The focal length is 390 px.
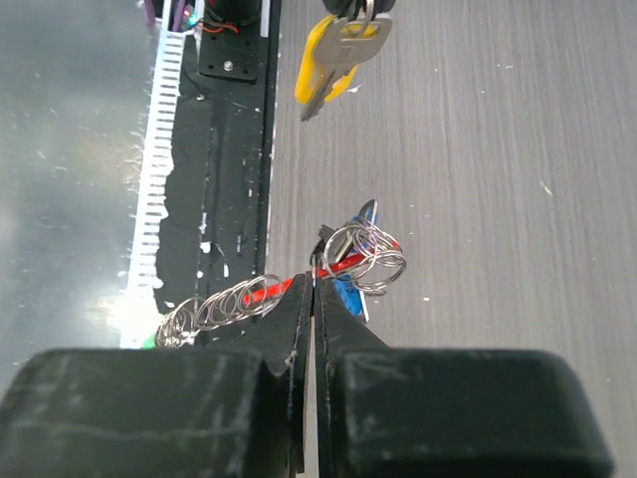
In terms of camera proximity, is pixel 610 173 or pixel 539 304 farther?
pixel 610 173

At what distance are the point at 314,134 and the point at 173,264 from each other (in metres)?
0.22

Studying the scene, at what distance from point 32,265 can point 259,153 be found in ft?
0.84

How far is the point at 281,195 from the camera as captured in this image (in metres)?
0.45

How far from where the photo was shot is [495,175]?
0.51 m

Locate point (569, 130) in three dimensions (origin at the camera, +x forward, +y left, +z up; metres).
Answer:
(0.549, -0.356, 0.153)

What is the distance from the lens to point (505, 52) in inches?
21.92

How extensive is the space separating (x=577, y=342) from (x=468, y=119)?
31.6 centimetres

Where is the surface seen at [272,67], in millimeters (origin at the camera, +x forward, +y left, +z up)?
(480, 59, 212)

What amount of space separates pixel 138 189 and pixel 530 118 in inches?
20.41

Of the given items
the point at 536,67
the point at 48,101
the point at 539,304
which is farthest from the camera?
the point at 536,67

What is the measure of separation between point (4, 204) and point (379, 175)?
1.319ft

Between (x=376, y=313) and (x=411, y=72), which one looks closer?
(x=376, y=313)

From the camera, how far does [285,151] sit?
0.46m

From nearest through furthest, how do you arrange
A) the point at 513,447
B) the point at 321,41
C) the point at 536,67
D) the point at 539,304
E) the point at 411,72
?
the point at 513,447, the point at 321,41, the point at 539,304, the point at 411,72, the point at 536,67

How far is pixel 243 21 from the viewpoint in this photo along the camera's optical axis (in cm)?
47.1

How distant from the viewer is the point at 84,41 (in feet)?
1.44

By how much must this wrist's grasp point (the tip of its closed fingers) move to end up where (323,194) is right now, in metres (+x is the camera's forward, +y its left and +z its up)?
(0.308, -0.007, 0.069)

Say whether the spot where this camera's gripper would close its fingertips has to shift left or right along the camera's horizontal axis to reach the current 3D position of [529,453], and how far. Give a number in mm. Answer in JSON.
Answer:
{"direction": "right", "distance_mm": 19}

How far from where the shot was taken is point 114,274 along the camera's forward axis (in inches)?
15.54

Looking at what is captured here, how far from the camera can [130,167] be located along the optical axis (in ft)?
1.37

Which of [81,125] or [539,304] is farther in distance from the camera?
[539,304]

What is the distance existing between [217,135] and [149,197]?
103 mm

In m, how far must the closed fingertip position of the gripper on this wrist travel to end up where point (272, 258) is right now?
0.29

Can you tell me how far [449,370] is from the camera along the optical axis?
33 millimetres

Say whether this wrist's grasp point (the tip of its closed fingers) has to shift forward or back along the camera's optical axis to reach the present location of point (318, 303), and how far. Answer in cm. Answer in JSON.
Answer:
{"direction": "back", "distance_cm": 3.6}

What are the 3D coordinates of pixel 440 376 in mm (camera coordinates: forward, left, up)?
(33, -10, -12)
